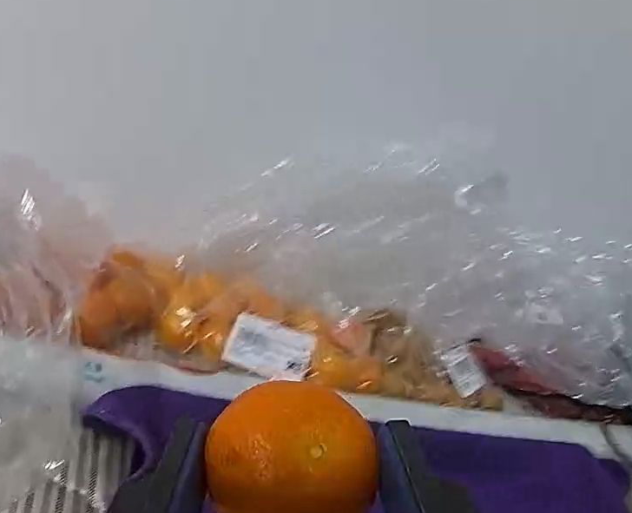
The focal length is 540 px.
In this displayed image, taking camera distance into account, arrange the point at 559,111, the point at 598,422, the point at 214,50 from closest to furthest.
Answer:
the point at 214,50, the point at 598,422, the point at 559,111

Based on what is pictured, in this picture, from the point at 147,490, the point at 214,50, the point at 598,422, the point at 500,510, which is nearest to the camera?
the point at 147,490

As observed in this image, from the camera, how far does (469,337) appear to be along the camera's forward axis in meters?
0.426

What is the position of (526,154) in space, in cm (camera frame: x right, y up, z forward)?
(19.9, 9.8, 47.3)

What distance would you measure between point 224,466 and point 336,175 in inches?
13.45

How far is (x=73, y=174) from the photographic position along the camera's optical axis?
381 mm

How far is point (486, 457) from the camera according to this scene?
33.0 cm

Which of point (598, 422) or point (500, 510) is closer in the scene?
point (500, 510)

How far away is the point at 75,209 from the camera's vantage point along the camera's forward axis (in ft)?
1.001

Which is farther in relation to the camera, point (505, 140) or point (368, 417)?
point (505, 140)

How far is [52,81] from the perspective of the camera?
34.7cm

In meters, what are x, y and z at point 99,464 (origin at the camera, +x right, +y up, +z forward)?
(-0.117, -0.111, 0.255)

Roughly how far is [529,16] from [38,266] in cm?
42.9

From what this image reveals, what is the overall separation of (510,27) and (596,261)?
0.233m

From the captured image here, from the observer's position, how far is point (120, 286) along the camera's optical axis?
1.190 feet

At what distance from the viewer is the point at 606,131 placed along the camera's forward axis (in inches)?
19.02

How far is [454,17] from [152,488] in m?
0.421

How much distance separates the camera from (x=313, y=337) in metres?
0.371

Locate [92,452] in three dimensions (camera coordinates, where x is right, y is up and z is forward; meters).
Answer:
(-0.122, -0.106, 0.260)

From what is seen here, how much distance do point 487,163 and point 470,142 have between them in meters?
0.028

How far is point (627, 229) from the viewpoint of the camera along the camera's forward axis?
54.5 centimetres

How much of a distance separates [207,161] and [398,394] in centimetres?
22.7

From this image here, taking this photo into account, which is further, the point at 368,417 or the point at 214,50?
the point at 214,50
